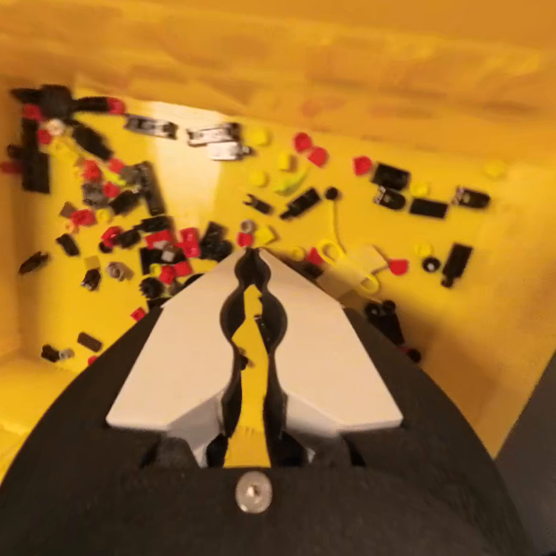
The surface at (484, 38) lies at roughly 2.8 in from the camera.
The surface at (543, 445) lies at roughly 7.0 in from the camera.
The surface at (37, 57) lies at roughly 5.0 in from the camera.
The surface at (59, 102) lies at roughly 6.2 in from the camera.
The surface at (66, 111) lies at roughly 6.3 in from the camera.
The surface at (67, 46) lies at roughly 4.4 in from the camera.
